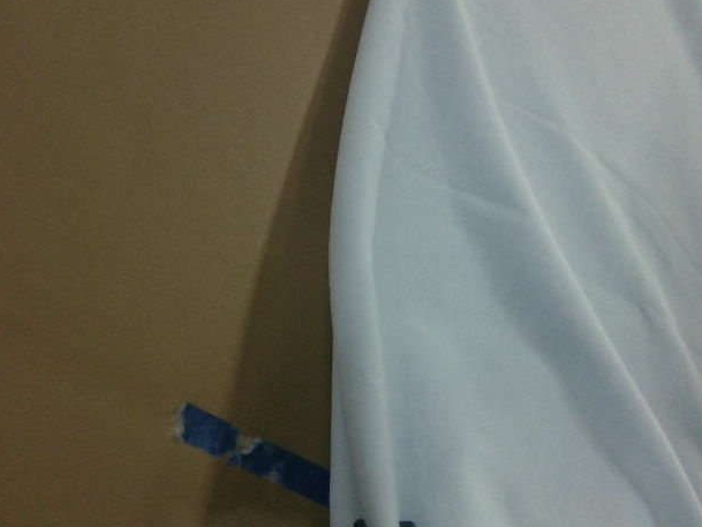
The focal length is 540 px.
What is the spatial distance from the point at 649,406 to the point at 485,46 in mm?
179

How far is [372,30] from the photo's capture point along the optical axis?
0.195m

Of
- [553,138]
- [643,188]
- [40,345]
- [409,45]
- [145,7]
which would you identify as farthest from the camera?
[643,188]

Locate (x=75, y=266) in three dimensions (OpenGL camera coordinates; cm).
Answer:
(-7.3, -0.1, -14.1)

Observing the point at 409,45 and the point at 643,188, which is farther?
the point at 643,188

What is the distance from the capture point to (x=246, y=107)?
0.552 feet

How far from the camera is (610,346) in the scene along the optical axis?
23.1 cm

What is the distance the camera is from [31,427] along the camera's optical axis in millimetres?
132

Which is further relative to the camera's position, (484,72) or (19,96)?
(484,72)

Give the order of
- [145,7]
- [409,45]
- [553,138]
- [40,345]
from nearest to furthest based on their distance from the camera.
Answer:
[40,345] < [145,7] < [409,45] < [553,138]

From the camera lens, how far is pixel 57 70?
14.3 centimetres

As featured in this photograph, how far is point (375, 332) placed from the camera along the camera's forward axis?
175 millimetres

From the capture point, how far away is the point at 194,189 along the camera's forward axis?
6.22 inches

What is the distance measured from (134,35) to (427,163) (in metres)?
0.106

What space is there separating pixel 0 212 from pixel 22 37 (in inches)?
1.86

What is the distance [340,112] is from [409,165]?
0.105ft

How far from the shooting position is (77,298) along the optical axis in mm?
140

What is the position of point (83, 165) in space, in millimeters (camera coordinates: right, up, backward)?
(-72, 26, -144)

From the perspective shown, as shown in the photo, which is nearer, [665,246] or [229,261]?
[229,261]

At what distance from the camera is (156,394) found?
14.7 cm

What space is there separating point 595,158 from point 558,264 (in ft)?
0.210

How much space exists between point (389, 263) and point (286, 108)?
63 mm

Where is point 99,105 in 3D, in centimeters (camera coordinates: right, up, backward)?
(-6.9, 4.4, -14.7)
